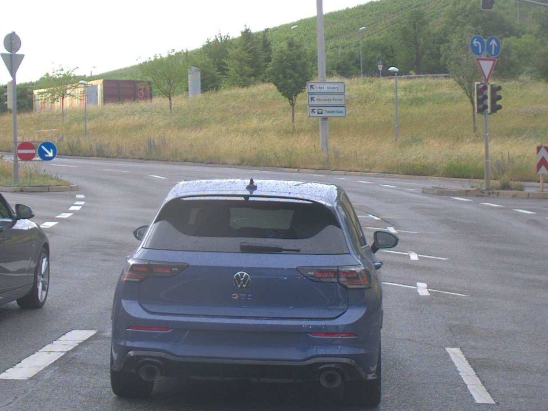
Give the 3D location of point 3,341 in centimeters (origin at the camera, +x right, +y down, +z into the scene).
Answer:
(-229, 115, 1273)

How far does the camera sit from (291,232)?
912 centimetres

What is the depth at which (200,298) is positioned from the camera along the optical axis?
897 centimetres

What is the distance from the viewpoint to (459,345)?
44.2ft

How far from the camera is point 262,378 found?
29.3ft

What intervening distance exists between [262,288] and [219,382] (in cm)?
60

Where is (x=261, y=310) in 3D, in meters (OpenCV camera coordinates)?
(-0.07, 0.61, 8.95)

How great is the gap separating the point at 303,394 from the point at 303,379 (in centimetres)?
9

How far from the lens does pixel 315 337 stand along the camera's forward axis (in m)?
8.88

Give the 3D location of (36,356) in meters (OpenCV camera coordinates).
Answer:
(-1.89, 1.19, 11.97)

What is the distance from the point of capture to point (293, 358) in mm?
8771

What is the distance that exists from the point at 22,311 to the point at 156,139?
63.6 m

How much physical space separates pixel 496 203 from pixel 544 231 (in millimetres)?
9307

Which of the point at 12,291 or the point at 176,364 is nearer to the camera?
the point at 176,364

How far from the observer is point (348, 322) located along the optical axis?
894cm

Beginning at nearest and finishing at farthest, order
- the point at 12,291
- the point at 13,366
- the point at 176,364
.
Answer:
the point at 176,364 → the point at 13,366 → the point at 12,291

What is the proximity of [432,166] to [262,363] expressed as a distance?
48499mm

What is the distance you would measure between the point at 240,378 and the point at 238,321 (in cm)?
35

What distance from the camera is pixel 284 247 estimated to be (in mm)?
9000

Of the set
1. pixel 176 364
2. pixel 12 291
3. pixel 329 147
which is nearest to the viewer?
pixel 176 364

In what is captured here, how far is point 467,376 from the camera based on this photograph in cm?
1162

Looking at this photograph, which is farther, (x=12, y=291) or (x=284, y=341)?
(x=12, y=291)
